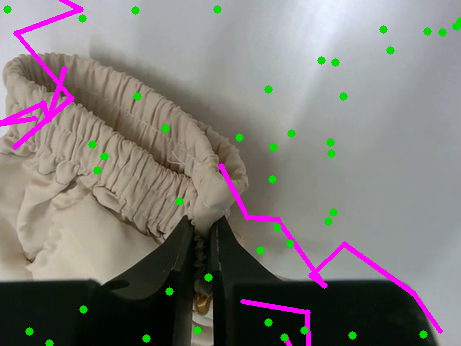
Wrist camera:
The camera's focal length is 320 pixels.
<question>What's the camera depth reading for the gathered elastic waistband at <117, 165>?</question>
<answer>about 6.0 in</answer>
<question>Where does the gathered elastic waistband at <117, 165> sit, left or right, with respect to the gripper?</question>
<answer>left</answer>
